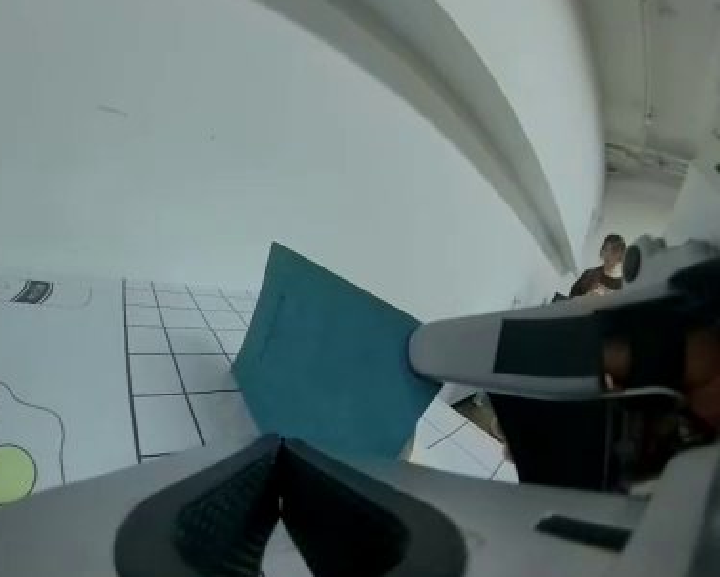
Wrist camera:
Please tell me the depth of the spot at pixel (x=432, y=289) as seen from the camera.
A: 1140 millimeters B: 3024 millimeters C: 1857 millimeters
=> A
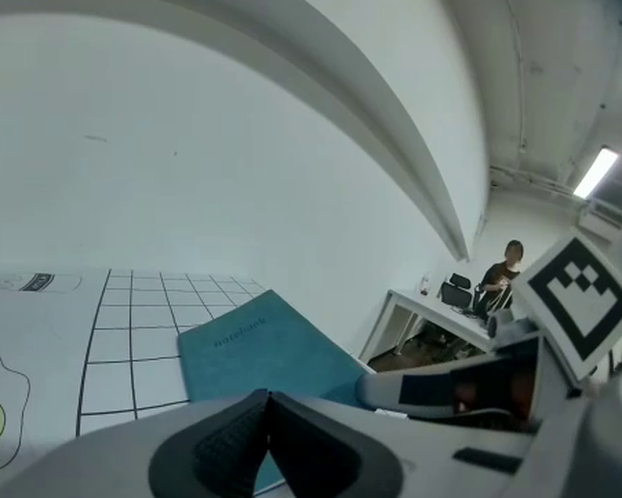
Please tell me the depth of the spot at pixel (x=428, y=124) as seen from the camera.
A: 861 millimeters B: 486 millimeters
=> A
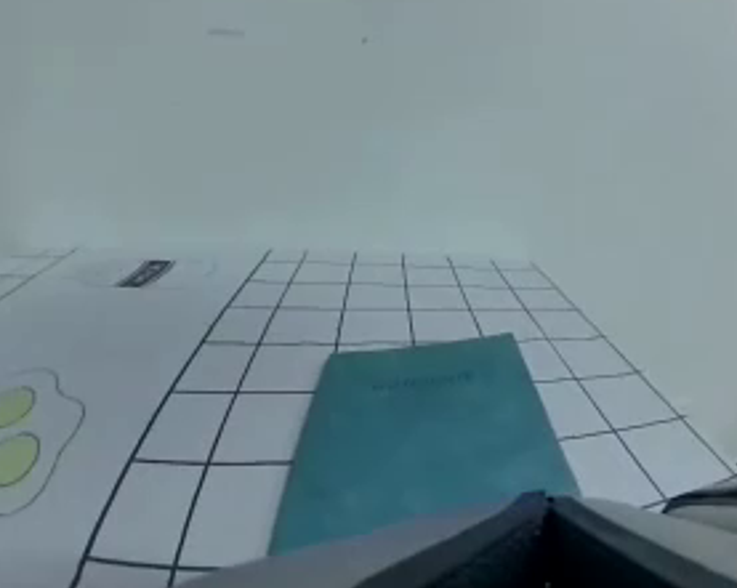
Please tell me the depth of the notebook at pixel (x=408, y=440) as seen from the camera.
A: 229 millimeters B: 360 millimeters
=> A
